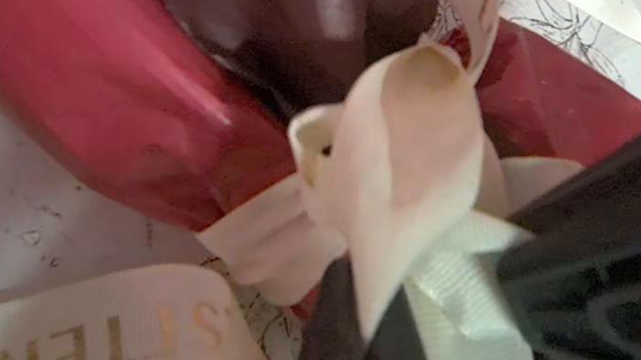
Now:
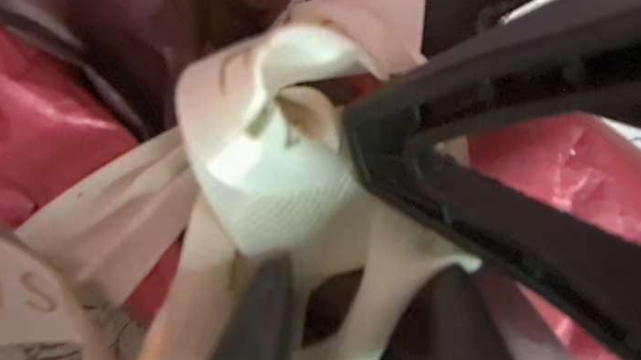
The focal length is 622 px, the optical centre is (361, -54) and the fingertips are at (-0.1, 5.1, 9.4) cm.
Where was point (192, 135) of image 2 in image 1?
[361, 165]
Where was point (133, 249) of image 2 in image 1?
[303, 251]
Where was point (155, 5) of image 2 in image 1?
[336, 36]
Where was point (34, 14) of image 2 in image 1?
[232, 42]
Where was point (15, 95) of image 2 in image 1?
[217, 113]
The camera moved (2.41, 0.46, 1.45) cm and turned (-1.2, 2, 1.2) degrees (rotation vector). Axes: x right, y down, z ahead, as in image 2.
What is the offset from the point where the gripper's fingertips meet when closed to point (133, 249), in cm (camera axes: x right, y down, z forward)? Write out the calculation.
Match in image 1: (303, 251)
Lens distortion: small
Corrected for the turn = (303, 251) rotated by (1.2, -2, -1.2) degrees = (288, 237)
Disparity in x = 288 − 133 = 155 px
Pixels from centre = 288 − 361 = -73 px
Depth = (focal length × move right − pixels from centre × move ahead) ÷ disparity = (622 × 2.41 − (-73) × 1.45) ÷ 155 = (1499.02 − (-105.85)) ÷ 155 = 1604.87 ÷ 155 = 10.4 cm
Right of the camera ≈ -3.8 cm
Down from the camera ≈ 4.7 cm
Offset = (right, down, depth) − fingertips = (-3.8, 4.7, 10.4) − (-0.1, 5.1, 9.4) = (-3.7, -0.4, 1.0) cm
Would closing now pinch that exact spot? maybe
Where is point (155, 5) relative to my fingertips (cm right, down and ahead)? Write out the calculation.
Match in image 1: (336, 36)
Lens distortion: small
Corrected for the turn = (336, 36) rotated by (1.2, -2, -1.2) degrees = (316, 24)
Disparity in x = 316 − 155 = 161 px
Pixels from centre = 316 − 361 = -45 px
Depth = (focal length × move right − pixels from centre × move ahead) ÷ disparity = (622 × 2.41 − (-45) × 1.45) ÷ 161 = (1499.02 − (-65.25)) ÷ 161 = 1564.27 ÷ 161 = 9.7 cm
Right of the camera = (x − centre x) × depth ÷ focal length = (155 − 361) × 9.7 ÷ 622 = -3.2 cm
Down from the camera = (y − centre y) × depth ÷ focal length = (5 − (-54)) × 9.7 ÷ 622 = 0.9 cm
Offset = (right, down, depth) − fingertips = (-3.2, 0.9, 9.7) − (-0.1, 5.1, 9.4) = (-3.1, -4.2, 0.3) cm
Would closing now pinch that exact spot? no
